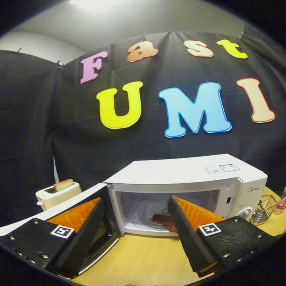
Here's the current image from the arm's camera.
What's the distance to the food @ 164,221 from the camera position?
32.2 cm
Tell which is farther away: the point at 174,56 or the white microwave @ 188,186.
the point at 174,56
Report the depth value at the point at 41,77.
70.1 cm
Is the point at 205,128 nearer than 30 cm to the camera or not? Reply YES or NO.
NO
depth check: the point at 198,95 beyond the point at 35,127? Reply YES or NO.
NO
Say how far the point at 89,136 is from the food @ 164,221.
68.1 cm
I'm checking: the point at 216,119 further than 24 cm from the camera? Reply YES or NO.
YES
